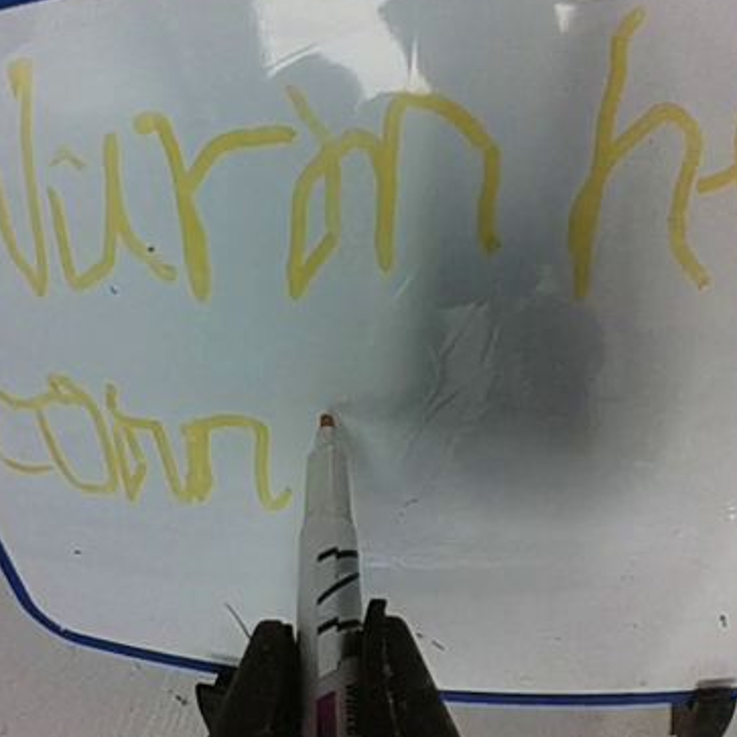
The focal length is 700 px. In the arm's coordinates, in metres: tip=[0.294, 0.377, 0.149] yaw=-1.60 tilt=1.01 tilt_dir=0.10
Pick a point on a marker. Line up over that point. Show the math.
Marker: at (329, 610)
Going straight down, the gripper lands at: (419, 657)
Gap right in the picture: about -0.001 m
Gap up in the picture: about 0.005 m
Picture right, in the arm's axes = (cos(yaw), sin(yaw)) = (cos(-1.60), sin(-1.60)) = (-0.029, -1.000)
Picture up, in the arm's axes = (-sin(yaw), cos(yaw)) = (1.000, -0.029)
Move = gap right * picture right + gap up * picture up = -0.001 * (-0.029, -1.000) + 0.005 * (1.000, -0.029) = (0.005, 0.001) m
Goal = tip + move = (0.294, 0.377) + (0.005, 0.001) = (0.299, 0.378) m
Distance to move = sqrt(0.005^2 + 0.001^2) = 0.005 m
Lined up already (within 0.02 m)? 0.005 < 0.02, so yes
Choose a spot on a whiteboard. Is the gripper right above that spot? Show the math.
Whiteboard: at (599, 204)
Going straight down, the gripper lands at: (419, 657)
Gap right in the picture: about 0.049 m
Gap up in the picture: about 0.071 m
Picture right, in the arm's axes = (cos(yaw), sin(yaw)) = (cos(-1.60), sin(-1.60)) = (-0.029, -1.000)
Picture up, in the arm's axes = (-sin(yaw), cos(yaw)) = (1.000, -0.029)
Move = gap right * picture right + gap up * picture up = 0.049 * (-0.029, -1.000) + 0.071 * (1.000, -0.029) = (0.070, -0.051) m
Goal = tip + move = (0.294, 0.377) + (0.070, -0.051) = (0.364, 0.326) m
Distance to move = sqrt(0.070^2 + (-0.051)^2) = 0.087 m
Lined up (within 0.02 m)? 0.087 >= 0.02, so no
